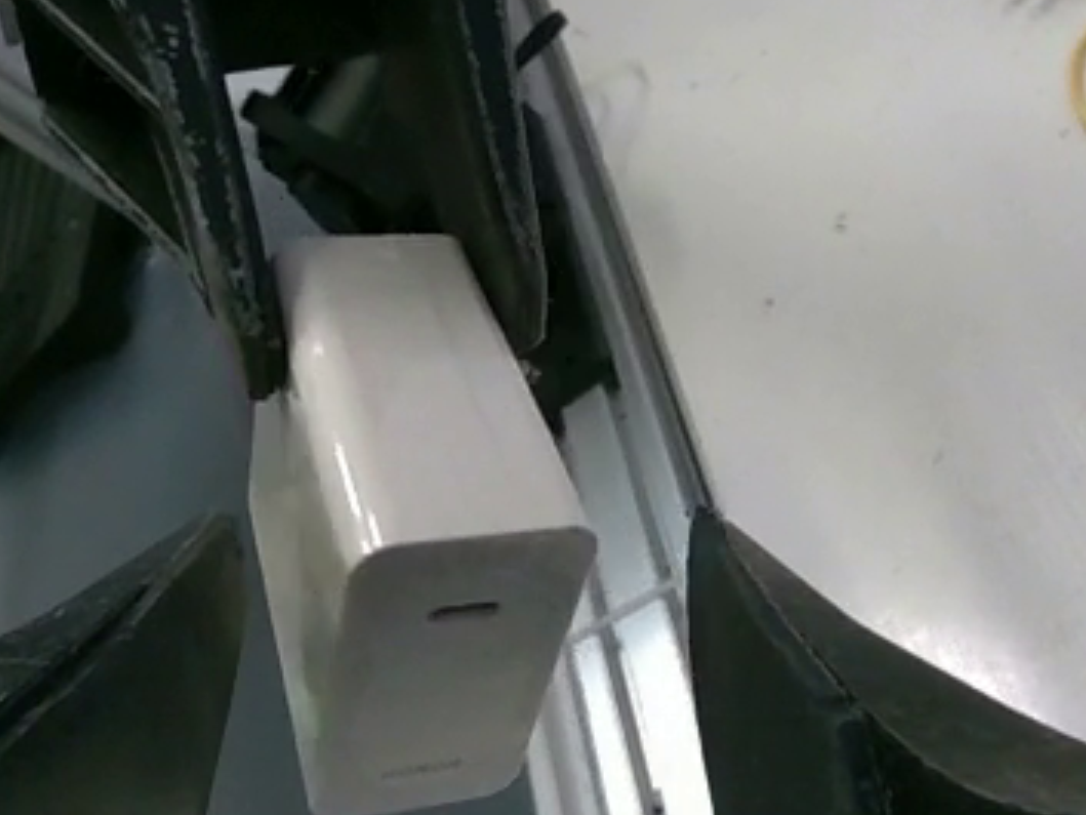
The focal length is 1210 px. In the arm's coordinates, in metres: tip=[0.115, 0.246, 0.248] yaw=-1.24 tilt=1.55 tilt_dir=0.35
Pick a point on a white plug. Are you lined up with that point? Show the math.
White plug: pixel (423, 533)
Going straight down, the gripper lands at: (461, 538)
Error right in the picture ≈ 0.011 m, after correcting for the viewing angle (in raw pixels, the point is left of the landing spot)
Error up in the picture ≈ -0.011 m
Picture right, in the arm's axes = (cos(yaw), sin(yaw)) = (cos(-1.24), sin(-1.24)) = (0.325, -0.946)
Picture up, in the arm's axes = (-sin(yaw), cos(yaw)) = (0.946, 0.325)
Move = error right * picture right + error up * picture up = 0.011 * (0.325, -0.946) + (-0.011) * (0.946, 0.325) = (-0.007, -0.014) m
Goal = tip + move = (0.115, 0.246) + (-0.007, -0.014) = (0.108, 0.232) m
Distance to move = sqrt((-0.007)^2 + (-0.014)^2) = 0.016 m
Lined up (within 0.02 m)? 0.016 < 0.02, so yes
